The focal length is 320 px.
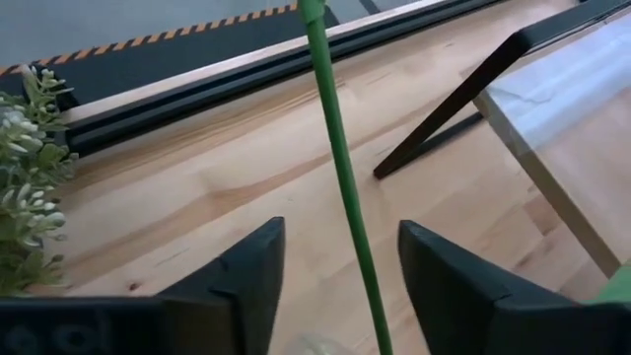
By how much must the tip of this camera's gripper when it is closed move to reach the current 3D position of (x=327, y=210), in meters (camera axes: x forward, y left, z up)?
(0.177, 0.001, -0.008)

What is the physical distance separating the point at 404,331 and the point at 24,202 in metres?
0.263

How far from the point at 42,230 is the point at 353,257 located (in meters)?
0.214

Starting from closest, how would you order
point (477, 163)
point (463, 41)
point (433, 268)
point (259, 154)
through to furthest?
point (433, 268)
point (259, 154)
point (477, 163)
point (463, 41)

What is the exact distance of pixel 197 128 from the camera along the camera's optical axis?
0.283 metres

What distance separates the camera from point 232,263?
72 mm

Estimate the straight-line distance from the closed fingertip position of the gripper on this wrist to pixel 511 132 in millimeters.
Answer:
126

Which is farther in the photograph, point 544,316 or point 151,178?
point 151,178

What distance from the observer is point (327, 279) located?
0.872 feet

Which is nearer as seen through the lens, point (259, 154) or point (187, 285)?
point (187, 285)

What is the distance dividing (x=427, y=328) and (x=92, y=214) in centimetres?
25.4

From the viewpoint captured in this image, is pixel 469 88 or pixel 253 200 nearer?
pixel 469 88

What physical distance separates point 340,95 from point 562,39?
18.5cm

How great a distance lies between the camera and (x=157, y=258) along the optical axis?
0.240 m

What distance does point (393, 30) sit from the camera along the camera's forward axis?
0.368 meters

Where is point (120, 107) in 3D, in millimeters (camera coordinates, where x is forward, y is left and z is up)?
(261, 162, 59)

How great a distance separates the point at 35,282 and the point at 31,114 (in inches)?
2.76

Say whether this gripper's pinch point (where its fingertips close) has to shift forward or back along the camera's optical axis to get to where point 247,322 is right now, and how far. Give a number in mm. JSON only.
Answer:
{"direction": "back", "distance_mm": 43}

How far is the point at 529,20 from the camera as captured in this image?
461mm

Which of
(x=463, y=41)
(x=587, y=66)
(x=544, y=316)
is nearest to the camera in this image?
(x=544, y=316)

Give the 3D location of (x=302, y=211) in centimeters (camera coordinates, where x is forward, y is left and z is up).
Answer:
(28.0, 1.3, -2.8)

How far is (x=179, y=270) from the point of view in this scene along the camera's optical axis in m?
0.241

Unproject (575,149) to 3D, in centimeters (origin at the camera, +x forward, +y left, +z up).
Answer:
(17.8, -14.5, 1.7)

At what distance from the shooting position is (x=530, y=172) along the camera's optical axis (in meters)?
0.176

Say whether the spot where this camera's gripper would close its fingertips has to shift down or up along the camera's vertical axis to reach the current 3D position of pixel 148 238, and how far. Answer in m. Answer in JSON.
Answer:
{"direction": "down", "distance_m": 0.026}

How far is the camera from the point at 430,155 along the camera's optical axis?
335mm

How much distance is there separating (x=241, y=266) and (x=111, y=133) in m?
0.241
